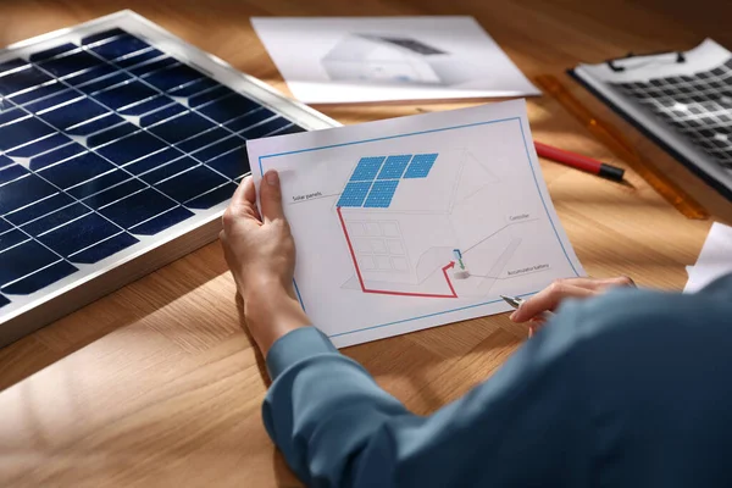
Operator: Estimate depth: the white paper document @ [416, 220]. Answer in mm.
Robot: 1475 millimeters
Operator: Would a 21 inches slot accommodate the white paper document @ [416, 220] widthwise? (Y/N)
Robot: Y
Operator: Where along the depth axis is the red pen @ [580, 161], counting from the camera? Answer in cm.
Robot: 168.5 centimeters
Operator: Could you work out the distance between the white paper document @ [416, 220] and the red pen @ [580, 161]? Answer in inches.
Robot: 11.9 inches
